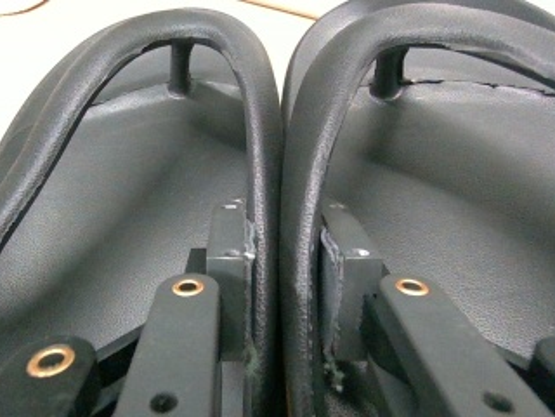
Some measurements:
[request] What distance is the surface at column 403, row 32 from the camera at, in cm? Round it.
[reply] 11 centimeters
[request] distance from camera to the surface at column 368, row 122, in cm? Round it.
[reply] 17 centimeters
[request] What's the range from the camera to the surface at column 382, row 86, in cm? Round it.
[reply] 18 centimeters
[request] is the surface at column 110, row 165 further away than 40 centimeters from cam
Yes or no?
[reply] no
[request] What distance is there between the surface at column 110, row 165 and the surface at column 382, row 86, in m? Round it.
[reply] 0.13 meters
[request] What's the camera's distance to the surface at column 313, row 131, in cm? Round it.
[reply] 10 centimeters
